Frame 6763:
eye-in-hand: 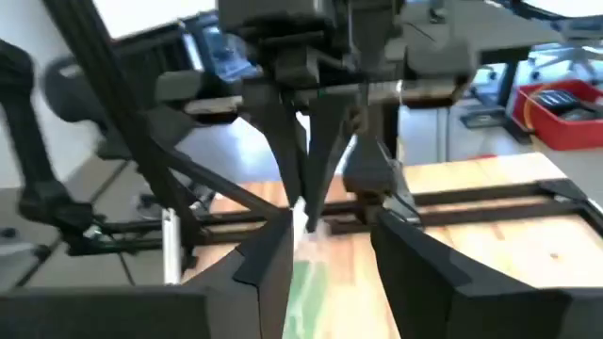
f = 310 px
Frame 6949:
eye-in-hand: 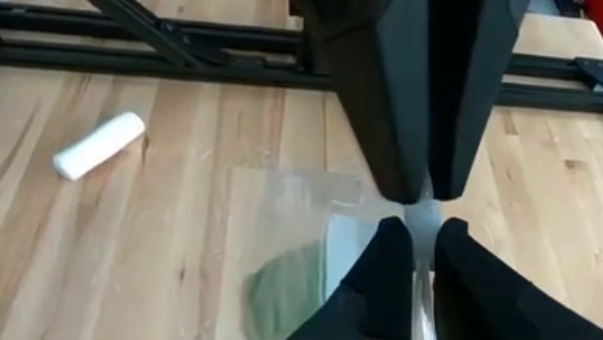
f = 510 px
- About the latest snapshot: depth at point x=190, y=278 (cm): 42.5
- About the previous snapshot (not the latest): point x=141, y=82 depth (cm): 239.9
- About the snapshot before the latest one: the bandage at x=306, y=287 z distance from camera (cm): 50.7
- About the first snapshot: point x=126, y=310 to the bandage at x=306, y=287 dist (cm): 50.5
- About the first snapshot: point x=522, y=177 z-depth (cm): 63.3
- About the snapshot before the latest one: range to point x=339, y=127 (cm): 16.7
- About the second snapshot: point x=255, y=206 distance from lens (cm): 46.7
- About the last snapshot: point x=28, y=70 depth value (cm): 54.1
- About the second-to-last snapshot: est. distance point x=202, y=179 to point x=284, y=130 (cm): 38.0
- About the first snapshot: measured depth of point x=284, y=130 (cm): 17.2
